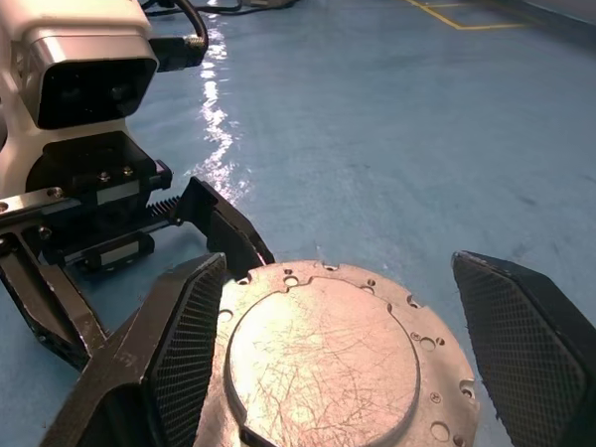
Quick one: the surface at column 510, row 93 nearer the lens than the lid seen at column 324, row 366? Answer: No.
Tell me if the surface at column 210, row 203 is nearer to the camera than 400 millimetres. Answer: Yes.
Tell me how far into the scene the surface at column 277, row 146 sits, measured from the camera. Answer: From the lens, the surface at column 277, row 146 is about 304 millimetres away.
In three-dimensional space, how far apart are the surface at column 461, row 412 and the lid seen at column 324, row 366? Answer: Measured in 3D, the distance from the surface at column 461, row 412 to the lid seen at column 324, row 366 is 34 millimetres.
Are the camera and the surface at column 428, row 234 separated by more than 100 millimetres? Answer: Yes.
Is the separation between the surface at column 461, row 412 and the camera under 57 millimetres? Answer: No.
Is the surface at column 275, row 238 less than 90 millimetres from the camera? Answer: No.
